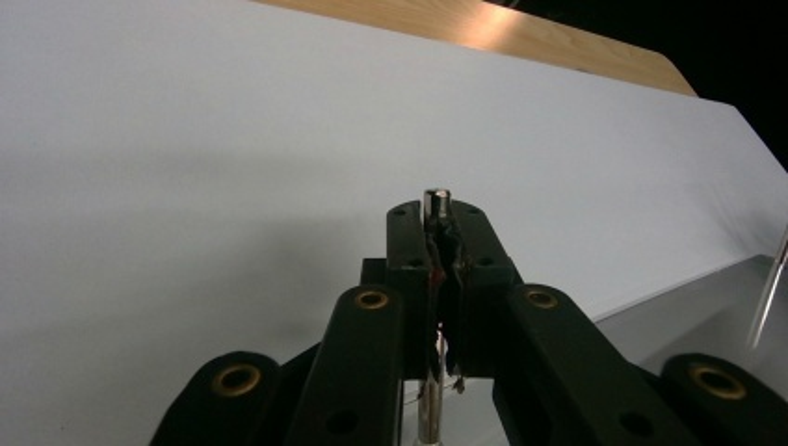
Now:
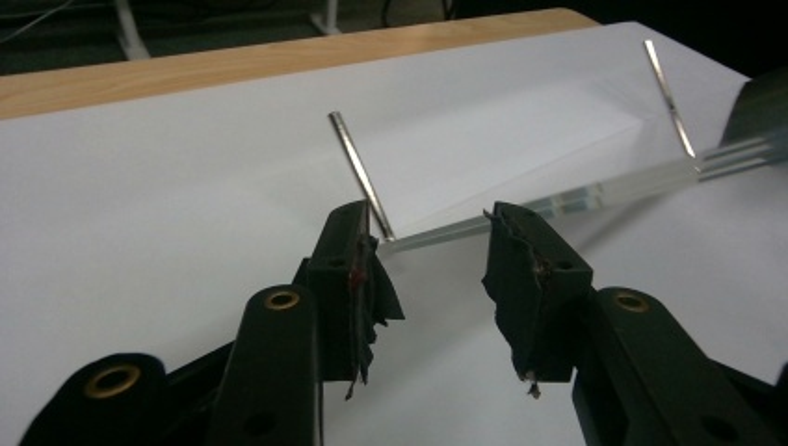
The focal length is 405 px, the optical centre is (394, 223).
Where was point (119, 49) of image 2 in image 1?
out of view
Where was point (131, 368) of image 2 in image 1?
on the gripper
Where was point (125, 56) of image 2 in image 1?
out of view
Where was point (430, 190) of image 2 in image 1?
hidden
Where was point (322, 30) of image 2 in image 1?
out of view
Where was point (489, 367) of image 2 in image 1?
out of view
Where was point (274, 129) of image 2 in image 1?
[286, 107]
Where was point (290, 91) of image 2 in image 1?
[332, 49]
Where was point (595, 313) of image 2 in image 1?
on the gripper
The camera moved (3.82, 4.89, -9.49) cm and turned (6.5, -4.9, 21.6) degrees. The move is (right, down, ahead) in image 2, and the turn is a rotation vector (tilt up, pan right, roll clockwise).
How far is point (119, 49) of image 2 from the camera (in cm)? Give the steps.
In image 1: out of view, so can't triangulate
Estimated depth ≈ 141.7 cm
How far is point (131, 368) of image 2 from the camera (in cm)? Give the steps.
In image 1: it moves with the camera, so can't triangulate
Estimated depth ≈ 5.8 cm
